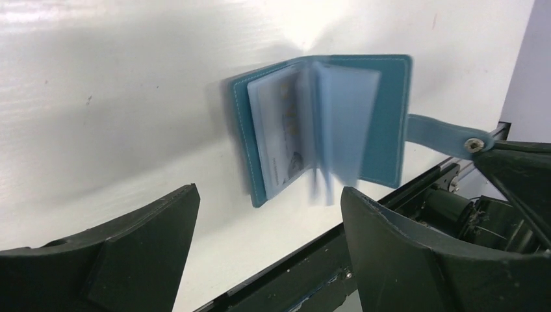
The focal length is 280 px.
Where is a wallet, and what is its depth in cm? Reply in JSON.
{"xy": [326, 121], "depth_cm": 21.5}
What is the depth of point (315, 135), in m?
0.239
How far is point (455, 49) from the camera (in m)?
0.365
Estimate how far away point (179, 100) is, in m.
0.180
